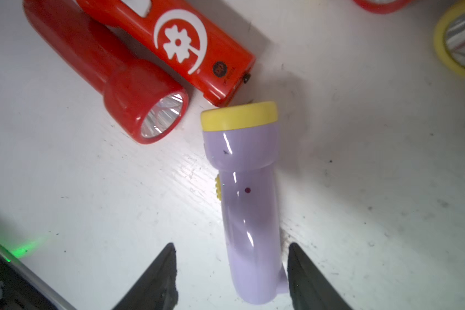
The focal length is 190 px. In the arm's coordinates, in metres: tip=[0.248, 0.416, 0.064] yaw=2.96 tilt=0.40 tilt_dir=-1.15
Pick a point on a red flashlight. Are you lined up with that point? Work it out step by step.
Red flashlight: pixel (144, 98)
Going straight down, the gripper lands at: (239, 234)
Gap right in the picture ≈ -0.055 m
Gap up in the picture ≈ 0.073 m
Picture right, in the arm's axes = (cos(yaw), sin(yaw)) = (cos(2.96), sin(2.96)) = (-0.984, 0.181)
Picture up, in the arm's axes = (-sin(yaw), cos(yaw)) = (-0.181, -0.984)
Move = gap right * picture right + gap up * picture up = -0.055 * (-0.984, 0.181) + 0.073 * (-0.181, -0.984) = (0.041, -0.082) m
New position = tip + move = (0.248, 0.416) + (0.041, -0.082) = (0.289, 0.334) m
Length of the move = sqrt(0.041^2 + (-0.082)^2) = 0.092 m
Lined up (within 0.02 m)? 0.092 >= 0.02, so no
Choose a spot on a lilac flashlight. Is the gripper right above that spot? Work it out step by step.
Lilac flashlight: pixel (240, 129)
Going straight down, the gripper lands at: (239, 234)
Gap right in the picture ≈ 0.002 m
Gap up in the picture ≈ 0.058 m
Picture right, in the arm's axes = (cos(yaw), sin(yaw)) = (cos(2.96), sin(2.96)) = (-0.984, 0.181)
Picture up, in the arm's axes = (-sin(yaw), cos(yaw)) = (-0.181, -0.984)
Move = gap right * picture right + gap up * picture up = 0.002 * (-0.984, 0.181) + 0.058 * (-0.181, -0.984) = (-0.012, -0.057) m
New position = tip + move = (0.248, 0.416) + (-0.012, -0.057) = (0.236, 0.359) m
Length of the move = sqrt((-0.012)^2 + (-0.057)^2) = 0.058 m
Lined up (within 0.02 m)? 0.058 >= 0.02, so no
